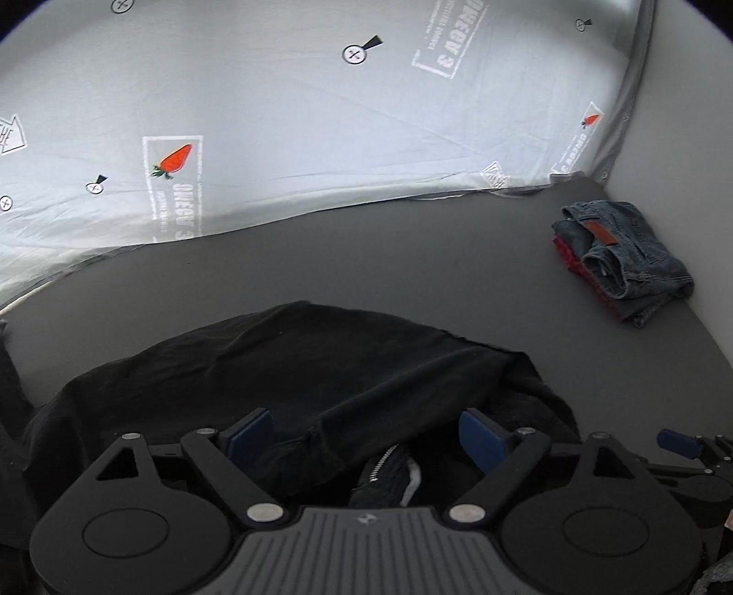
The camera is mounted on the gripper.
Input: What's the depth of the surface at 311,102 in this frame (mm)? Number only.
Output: 368
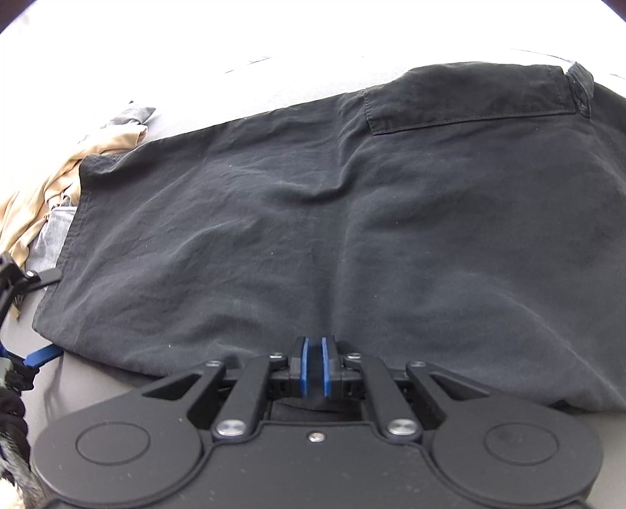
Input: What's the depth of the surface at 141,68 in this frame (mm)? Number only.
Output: 421
